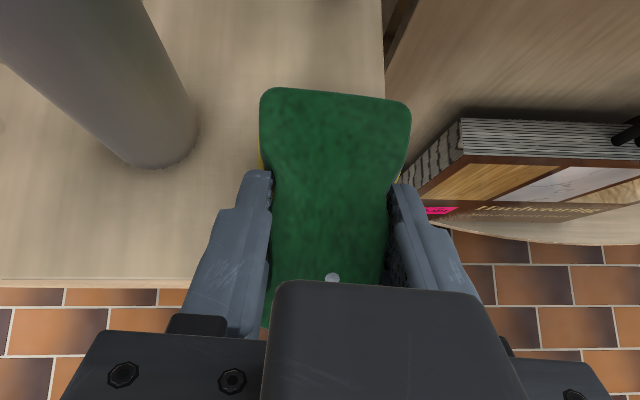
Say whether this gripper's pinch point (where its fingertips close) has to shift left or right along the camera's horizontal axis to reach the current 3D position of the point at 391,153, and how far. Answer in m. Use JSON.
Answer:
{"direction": "right", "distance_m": 0.025}

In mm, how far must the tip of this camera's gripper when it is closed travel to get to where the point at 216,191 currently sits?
63

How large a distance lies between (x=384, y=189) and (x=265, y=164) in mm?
47

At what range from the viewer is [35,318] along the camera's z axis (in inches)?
33.14

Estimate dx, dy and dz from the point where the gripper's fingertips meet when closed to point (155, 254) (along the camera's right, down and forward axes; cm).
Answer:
(-8.1, 2.3, 2.1)

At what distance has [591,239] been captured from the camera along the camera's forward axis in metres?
0.885

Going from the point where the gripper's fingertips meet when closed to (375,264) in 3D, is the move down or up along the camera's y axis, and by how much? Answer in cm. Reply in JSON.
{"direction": "down", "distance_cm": 2.1}

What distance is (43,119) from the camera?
190 mm

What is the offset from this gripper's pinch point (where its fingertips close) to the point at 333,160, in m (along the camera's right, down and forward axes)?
(0.002, -0.018, -0.006)

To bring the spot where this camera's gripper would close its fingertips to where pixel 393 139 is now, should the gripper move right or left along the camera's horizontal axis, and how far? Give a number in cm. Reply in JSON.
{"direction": "right", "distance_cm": 2.7}

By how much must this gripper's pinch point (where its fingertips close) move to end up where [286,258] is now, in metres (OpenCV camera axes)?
(-0.015, 0.019, -0.019)

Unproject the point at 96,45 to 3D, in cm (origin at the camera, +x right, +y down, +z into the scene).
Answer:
(-6.0, -4.1, 10.2)

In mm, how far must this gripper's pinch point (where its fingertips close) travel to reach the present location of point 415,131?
442

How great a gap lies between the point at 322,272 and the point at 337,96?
0.238ft

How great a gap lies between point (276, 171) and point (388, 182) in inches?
1.71

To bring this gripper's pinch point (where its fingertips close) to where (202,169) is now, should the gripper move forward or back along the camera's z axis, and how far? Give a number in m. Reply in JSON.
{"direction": "forward", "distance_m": 0.033}

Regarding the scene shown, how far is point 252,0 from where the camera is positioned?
216 millimetres

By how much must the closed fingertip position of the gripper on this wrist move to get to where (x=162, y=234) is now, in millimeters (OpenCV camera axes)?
(-78, 14, 24)

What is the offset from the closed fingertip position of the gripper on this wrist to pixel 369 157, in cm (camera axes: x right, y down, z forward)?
(1.7, -1.9, -0.5)

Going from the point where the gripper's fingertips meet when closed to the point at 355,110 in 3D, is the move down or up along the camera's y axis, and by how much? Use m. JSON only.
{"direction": "up", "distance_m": 0.039}
